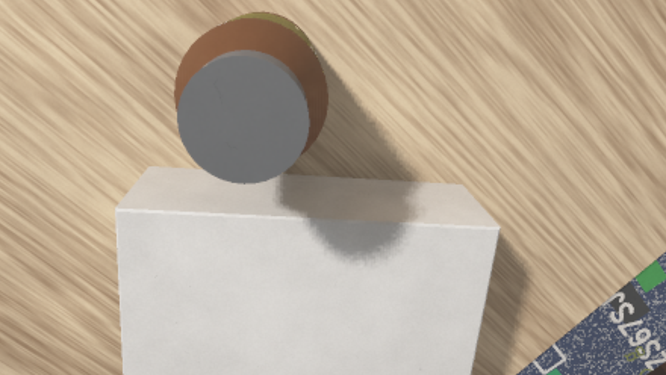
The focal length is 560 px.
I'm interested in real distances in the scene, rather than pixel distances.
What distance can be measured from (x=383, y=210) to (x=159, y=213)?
0.255ft

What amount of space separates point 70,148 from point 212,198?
2.75 inches

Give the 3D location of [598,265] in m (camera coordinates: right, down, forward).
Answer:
(0.126, 0.037, 0.261)

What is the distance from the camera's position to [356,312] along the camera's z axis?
0.20 metres

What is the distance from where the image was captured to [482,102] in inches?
9.08

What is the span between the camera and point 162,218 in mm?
186

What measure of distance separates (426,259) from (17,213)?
6.60 inches

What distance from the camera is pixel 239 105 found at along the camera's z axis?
0.416 ft

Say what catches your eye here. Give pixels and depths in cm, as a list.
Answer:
- box [298, 309]: 20.1 cm
- bottle [250, 97]: 12.6 cm

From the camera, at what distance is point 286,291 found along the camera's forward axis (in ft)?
0.65

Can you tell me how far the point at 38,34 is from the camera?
210mm

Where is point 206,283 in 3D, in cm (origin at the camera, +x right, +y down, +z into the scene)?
(-4.4, 3.4, 19.5)

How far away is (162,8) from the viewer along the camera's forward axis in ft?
0.69

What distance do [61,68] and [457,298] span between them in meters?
0.17

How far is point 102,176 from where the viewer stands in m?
0.23
